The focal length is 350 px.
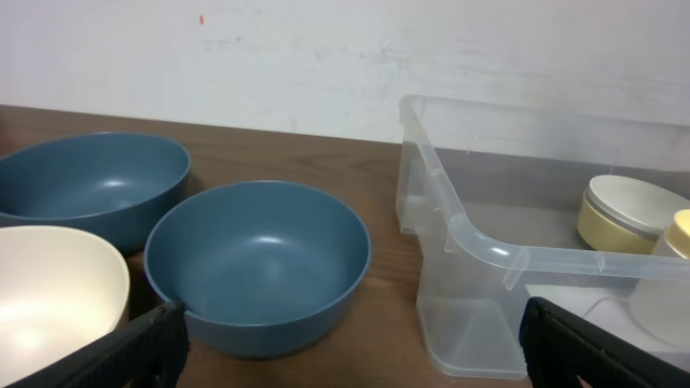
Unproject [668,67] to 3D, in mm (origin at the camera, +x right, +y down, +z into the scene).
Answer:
(505, -201, 547)

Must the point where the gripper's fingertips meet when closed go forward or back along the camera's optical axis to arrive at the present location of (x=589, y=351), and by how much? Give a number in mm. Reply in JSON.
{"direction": "back", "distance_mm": 27}

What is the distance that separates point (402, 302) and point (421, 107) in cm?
21.3

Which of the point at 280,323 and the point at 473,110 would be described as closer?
the point at 280,323

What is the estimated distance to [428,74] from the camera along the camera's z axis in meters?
0.55

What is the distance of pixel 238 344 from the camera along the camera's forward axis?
21.7cm

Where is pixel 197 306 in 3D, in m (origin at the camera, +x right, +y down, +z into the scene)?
(-0.122, 0.091, 0.283)

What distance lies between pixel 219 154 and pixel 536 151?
430 mm

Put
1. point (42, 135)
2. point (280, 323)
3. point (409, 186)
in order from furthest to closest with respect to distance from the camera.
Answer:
point (42, 135), point (409, 186), point (280, 323)

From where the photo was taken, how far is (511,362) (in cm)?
24.6

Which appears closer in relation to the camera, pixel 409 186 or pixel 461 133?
pixel 409 186

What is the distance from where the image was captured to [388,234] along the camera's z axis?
399mm

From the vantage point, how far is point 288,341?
0.22 metres

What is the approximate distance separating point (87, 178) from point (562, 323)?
0.46 metres

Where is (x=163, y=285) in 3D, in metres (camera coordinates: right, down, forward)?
(-0.131, 0.064, 0.247)

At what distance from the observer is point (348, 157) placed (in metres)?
0.55

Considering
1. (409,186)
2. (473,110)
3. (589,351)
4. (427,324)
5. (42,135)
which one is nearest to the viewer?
(589,351)

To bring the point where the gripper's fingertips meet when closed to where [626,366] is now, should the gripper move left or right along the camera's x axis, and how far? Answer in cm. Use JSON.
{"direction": "right", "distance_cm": 5.0}

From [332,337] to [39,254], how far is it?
22.5 cm

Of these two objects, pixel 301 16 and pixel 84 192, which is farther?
pixel 301 16

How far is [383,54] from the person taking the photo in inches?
21.19

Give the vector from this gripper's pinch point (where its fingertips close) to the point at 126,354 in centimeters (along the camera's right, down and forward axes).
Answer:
(-4.4, -0.1, -2.5)

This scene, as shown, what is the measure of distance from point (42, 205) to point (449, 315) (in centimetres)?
40.0

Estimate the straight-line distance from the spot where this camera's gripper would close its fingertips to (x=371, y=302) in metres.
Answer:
0.23

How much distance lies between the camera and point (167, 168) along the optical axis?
39.3 cm

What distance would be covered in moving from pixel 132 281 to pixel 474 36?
539mm

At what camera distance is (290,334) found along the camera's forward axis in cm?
21.7
